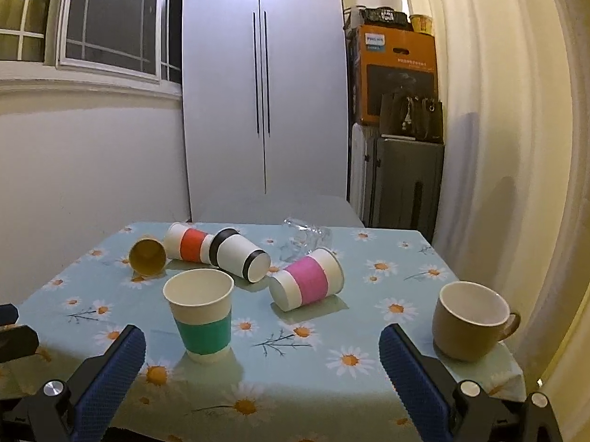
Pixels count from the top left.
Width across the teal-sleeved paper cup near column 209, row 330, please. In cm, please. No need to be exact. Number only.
6
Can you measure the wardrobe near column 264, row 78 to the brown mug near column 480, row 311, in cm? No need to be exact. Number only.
165
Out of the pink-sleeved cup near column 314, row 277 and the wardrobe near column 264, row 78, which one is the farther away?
wardrobe
